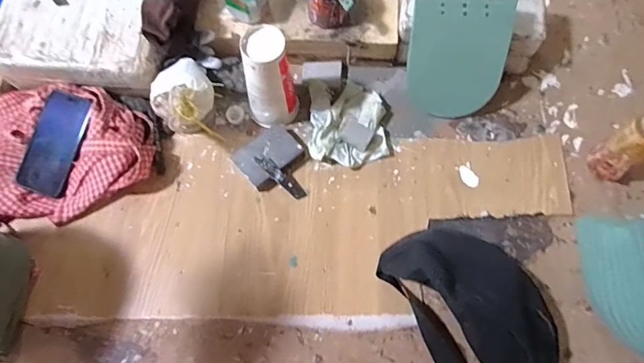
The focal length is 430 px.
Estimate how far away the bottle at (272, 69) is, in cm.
66.6
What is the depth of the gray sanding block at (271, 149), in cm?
68.2
